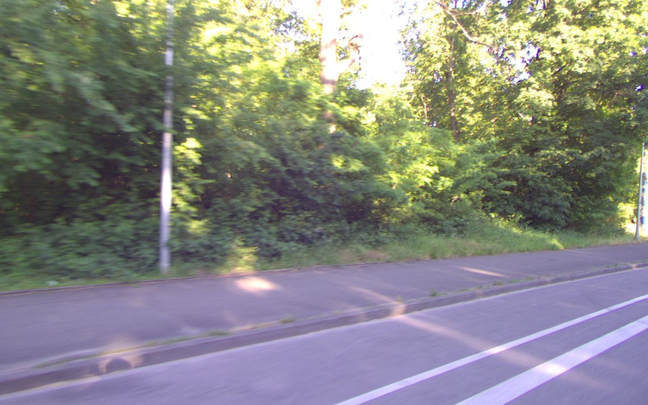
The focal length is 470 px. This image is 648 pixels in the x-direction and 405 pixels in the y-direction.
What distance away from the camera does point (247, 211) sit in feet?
39.8

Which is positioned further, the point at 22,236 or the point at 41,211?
the point at 41,211

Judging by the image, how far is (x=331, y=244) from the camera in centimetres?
1366

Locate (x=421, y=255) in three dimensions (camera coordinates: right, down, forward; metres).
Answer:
(2.90, 1.55, 14.72)

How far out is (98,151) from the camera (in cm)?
887

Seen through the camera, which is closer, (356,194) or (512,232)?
(356,194)

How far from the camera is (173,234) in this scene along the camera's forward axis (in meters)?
9.92

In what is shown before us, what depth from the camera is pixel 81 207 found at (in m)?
8.85

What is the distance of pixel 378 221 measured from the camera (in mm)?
16263

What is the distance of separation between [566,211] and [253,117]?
19.3 m

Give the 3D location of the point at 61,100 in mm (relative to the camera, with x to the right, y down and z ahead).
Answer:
(-5205, -1954, 8864)

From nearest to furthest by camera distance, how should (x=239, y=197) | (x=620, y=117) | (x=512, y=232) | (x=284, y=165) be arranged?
(x=239, y=197), (x=284, y=165), (x=512, y=232), (x=620, y=117)

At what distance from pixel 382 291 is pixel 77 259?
5501 millimetres

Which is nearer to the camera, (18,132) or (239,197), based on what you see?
(18,132)

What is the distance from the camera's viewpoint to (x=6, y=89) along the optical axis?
7729 millimetres

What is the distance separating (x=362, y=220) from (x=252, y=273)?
245 inches

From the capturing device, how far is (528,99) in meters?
25.3

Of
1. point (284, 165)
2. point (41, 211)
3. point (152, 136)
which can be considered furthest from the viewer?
point (284, 165)

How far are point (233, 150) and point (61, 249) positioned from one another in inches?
168

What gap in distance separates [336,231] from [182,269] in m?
5.69

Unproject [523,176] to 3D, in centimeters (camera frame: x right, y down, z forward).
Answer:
(1056, -131, 2684)

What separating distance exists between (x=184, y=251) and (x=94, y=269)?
2211 millimetres

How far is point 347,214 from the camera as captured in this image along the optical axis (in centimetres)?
1593
